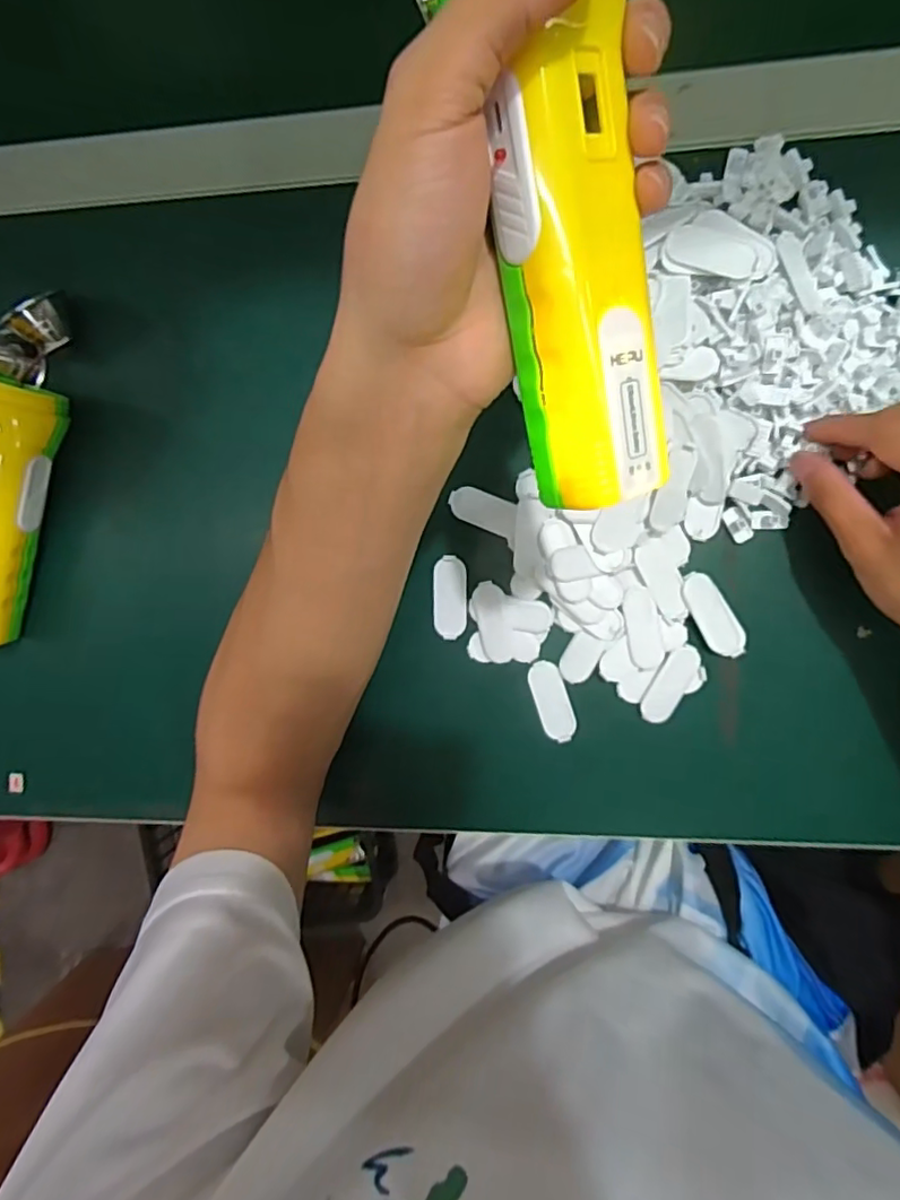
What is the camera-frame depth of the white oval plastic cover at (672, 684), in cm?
37.3
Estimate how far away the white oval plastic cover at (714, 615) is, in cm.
36.6
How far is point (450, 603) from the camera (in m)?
0.385
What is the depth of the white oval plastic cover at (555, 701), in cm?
38.4
